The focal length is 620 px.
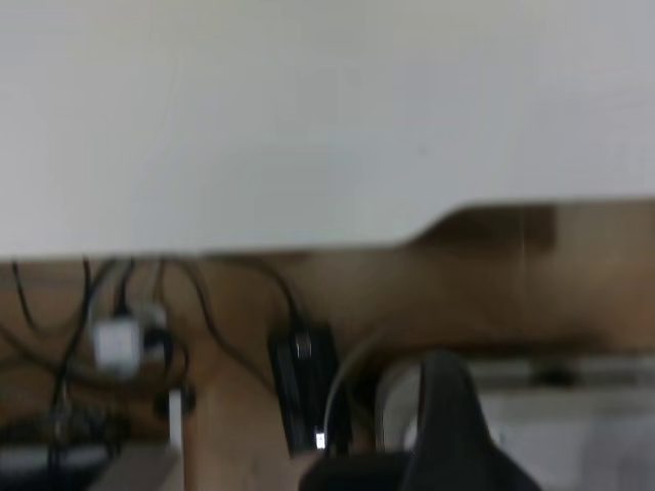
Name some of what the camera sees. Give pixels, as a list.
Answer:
- power strip [301, 383]

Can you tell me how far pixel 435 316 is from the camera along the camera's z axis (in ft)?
3.237

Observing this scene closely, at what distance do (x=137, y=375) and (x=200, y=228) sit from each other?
0.592m

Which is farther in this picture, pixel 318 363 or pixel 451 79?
pixel 318 363

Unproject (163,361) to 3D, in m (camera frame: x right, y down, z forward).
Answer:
(-0.256, 0.163, 0.940)

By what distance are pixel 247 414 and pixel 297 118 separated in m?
0.649

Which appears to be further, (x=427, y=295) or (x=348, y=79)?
(x=427, y=295)

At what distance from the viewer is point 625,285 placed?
1.011 metres

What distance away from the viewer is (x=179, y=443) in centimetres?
93.9

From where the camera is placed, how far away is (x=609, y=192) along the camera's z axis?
0.432m

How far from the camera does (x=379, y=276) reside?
0.974 m

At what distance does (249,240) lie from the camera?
41.9cm

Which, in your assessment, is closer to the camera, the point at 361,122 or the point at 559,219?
the point at 361,122

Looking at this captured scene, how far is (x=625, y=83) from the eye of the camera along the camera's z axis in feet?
1.412

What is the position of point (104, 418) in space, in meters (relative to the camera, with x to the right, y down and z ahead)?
(-0.337, 0.244, 0.928)

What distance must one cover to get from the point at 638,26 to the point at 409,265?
0.583m

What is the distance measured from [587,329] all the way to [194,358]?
619mm

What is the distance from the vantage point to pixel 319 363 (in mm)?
934
